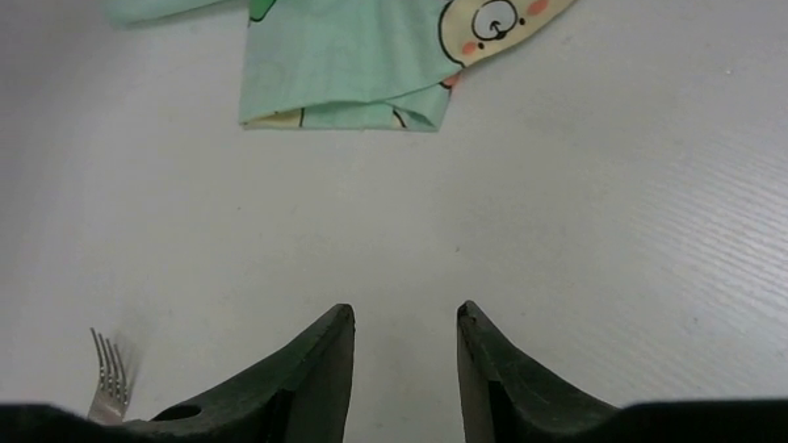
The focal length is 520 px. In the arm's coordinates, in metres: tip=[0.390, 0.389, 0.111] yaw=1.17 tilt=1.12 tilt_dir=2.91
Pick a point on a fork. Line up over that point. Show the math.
Fork: at (109, 406)
Spot straight below the gripper: (471, 329)
Error right in the picture ≈ -0.204 m
Error up in the picture ≈ -0.036 m
Picture right, in the arm's axes = (cos(yaw), sin(yaw)) = (cos(1.17), sin(1.17)) = (0.390, 0.921)
Picture up, in the arm's axes = (-sin(yaw), cos(yaw)) = (-0.921, 0.390)
Move = error right × picture right + error up × picture up = -0.204 × (0.390, 0.921) + (-0.036) × (-0.921, 0.390) = (-0.046, -0.202) m
New position = tip + move = (0.390, 0.389) + (-0.046, -0.202) = (0.344, 0.187) m
Length of the move = √((-0.046)² + (-0.202)²) = 0.207 m
Lined up to begin with (within 0.02 m)? 0.207 ≥ 0.02, so no
